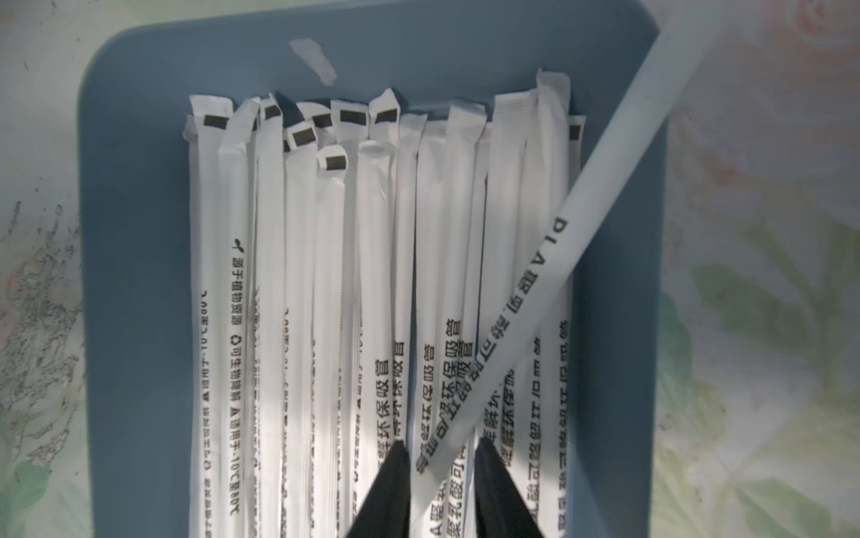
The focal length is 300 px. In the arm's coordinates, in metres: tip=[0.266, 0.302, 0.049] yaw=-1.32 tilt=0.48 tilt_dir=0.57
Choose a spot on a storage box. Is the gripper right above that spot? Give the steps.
Storage box: pixel (440, 49)
Where the gripper would land: (437, 429)
Gap right in the image ≈ 0.001 m
Gap up in the image ≈ 0.124 m
Image right, in the arm's axes = (cos(yaw), sin(yaw)) = (cos(-1.32), sin(-1.32)) = (0.248, -0.969)
Image up, in the arm's axes = (-sin(yaw), cos(yaw)) = (0.969, 0.248)
Move = gap right * image right + gap up * image up = 0.001 * (0.248, -0.969) + 0.124 * (0.969, 0.248) = (0.120, 0.030) m
Target = tip + move = (0.266, 0.302) + (0.120, 0.030) = (0.386, 0.332) m
Distance to move = sqrt(0.120^2 + 0.030^2) = 0.124 m
Lined up (within 0.02 m)? 0.124 >= 0.02, so no
